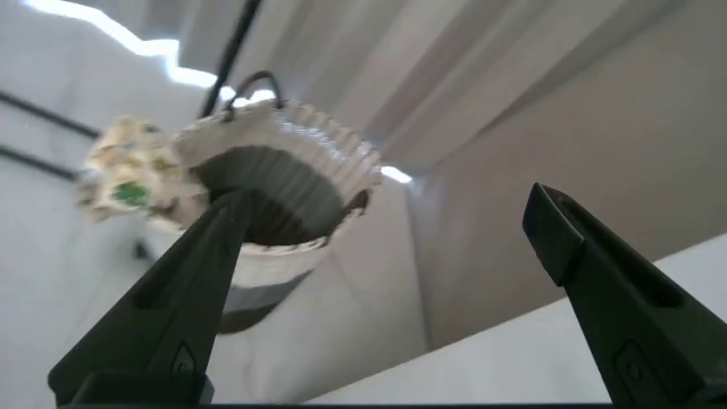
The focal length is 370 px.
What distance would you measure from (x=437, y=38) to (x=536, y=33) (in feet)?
1.077

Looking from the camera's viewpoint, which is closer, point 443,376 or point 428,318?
point 443,376

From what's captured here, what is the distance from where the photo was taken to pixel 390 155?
1605 mm

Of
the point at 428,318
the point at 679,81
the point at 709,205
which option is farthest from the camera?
the point at 428,318

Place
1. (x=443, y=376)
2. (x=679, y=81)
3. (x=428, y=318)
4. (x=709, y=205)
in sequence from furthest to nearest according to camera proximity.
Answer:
(x=428, y=318), (x=679, y=81), (x=709, y=205), (x=443, y=376)

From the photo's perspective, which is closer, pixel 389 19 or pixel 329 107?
pixel 389 19

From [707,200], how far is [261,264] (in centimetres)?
100.2

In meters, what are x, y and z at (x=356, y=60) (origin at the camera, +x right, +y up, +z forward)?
(-0.022, 0.504, 1.267)

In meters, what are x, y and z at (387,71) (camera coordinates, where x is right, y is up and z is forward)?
(0.090, 0.478, 1.293)

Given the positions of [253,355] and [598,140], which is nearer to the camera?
[253,355]

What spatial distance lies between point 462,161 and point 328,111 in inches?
23.13

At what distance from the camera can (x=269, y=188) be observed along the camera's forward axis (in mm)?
979

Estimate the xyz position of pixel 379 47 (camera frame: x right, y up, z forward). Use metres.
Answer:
(0.059, 0.536, 1.231)

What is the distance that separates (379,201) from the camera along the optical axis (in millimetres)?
1534

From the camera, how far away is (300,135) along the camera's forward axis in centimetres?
86.2

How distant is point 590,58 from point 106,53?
158.6 centimetres

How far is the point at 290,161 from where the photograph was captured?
0.920 meters

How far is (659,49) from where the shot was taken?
1.090 metres

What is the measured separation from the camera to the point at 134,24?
1.160 metres

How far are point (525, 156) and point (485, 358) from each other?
105.2 cm

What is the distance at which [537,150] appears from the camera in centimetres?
127.7

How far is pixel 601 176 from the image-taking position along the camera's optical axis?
106.0 centimetres

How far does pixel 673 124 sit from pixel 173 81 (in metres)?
1.484
